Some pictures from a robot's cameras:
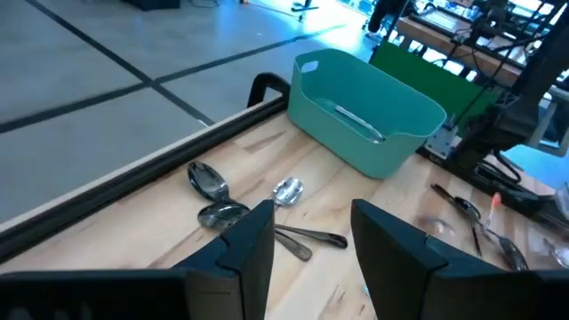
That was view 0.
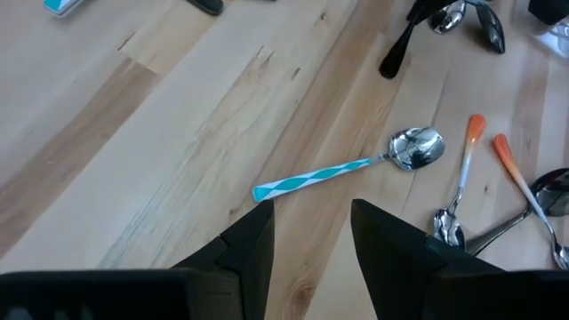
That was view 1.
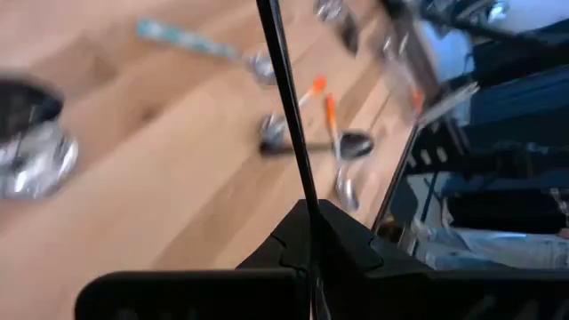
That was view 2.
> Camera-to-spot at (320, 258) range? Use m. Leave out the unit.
0.092
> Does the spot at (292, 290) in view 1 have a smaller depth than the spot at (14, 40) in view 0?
yes
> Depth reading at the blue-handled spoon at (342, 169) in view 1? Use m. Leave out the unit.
0.234
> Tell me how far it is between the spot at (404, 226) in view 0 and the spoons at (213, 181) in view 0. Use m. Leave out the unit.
0.335
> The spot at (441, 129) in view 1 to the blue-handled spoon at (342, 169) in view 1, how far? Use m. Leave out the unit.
0.125
